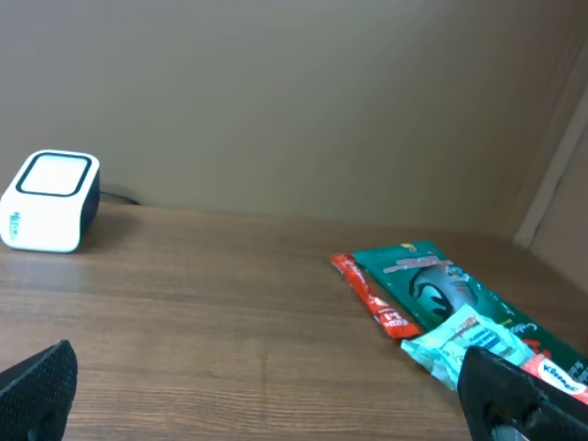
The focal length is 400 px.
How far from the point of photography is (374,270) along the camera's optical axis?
52.2cm

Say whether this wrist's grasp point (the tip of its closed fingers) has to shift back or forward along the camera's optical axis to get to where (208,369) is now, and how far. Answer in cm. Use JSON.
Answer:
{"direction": "forward", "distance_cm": 24.5}

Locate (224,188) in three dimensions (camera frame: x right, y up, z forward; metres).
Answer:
(-0.110, 0.051, 0.624)

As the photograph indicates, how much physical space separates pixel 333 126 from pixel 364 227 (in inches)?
7.02

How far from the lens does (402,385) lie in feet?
1.198

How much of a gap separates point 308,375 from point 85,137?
17.87 inches

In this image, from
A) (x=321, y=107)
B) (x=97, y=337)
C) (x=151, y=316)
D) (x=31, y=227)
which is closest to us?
(x=97, y=337)

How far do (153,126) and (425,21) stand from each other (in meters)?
0.413

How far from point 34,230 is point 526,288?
649 mm

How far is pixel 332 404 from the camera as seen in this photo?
330 millimetres

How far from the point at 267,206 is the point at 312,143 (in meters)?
0.124

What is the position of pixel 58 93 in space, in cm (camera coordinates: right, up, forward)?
(-32.5, 17.5, 52.3)

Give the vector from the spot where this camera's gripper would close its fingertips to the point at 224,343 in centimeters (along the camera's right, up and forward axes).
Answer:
(-5.9, -8.2, 27.7)

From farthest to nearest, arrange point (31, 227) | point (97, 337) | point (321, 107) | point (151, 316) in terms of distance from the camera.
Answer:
point (321, 107), point (31, 227), point (151, 316), point (97, 337)

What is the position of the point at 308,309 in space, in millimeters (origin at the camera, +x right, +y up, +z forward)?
(15, -99, 443)

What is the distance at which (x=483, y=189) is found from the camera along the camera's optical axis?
0.701 meters

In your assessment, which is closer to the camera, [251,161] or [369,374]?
[369,374]

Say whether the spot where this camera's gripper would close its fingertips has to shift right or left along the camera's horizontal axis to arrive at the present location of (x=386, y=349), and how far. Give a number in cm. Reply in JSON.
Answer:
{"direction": "right", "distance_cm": 9.9}

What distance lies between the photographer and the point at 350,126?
614 millimetres

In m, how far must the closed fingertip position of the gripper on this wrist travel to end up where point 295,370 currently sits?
0.281

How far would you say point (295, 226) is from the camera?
63.7 cm

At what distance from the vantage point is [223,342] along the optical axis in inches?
14.67

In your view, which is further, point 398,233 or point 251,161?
point 398,233

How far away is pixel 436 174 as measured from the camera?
0.674 metres

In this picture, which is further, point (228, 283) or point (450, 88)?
point (450, 88)

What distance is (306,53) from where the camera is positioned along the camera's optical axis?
0.556 m

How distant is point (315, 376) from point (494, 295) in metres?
0.278
